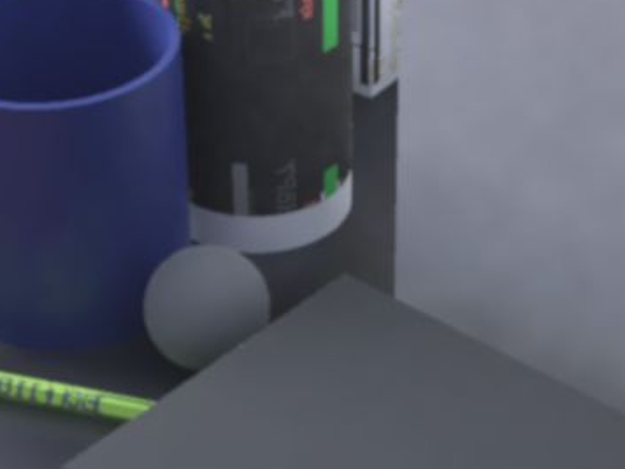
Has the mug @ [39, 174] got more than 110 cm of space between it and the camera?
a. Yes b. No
b

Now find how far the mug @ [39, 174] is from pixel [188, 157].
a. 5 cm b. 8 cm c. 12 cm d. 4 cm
b

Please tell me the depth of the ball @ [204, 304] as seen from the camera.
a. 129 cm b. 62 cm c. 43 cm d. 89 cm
b

